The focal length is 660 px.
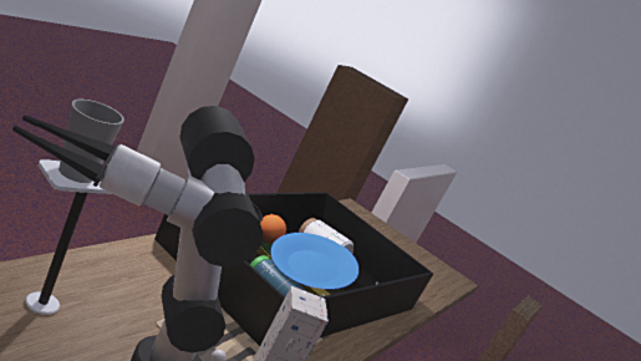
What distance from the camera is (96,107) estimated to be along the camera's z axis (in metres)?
1.033

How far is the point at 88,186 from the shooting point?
3.332ft

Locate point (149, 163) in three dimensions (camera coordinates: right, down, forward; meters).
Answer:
(-0.230, -0.023, 0.881)

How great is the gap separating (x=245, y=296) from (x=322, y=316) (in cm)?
26.1

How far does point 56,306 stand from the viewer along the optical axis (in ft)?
3.698

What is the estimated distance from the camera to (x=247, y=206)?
89.1cm

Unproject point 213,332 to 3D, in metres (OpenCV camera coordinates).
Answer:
(-0.171, 0.244, 1.045)

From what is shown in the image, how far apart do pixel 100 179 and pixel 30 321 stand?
392mm

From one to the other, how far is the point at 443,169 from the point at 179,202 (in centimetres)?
219.3

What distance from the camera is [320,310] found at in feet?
3.743

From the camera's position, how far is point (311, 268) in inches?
60.24

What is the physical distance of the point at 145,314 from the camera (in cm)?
123.9

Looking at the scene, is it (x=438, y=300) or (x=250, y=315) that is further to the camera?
(x=438, y=300)

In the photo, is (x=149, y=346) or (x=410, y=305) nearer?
(x=149, y=346)

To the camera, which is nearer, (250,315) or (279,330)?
(279,330)

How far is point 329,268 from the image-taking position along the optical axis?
154.7 centimetres

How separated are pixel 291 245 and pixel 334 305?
0.224m
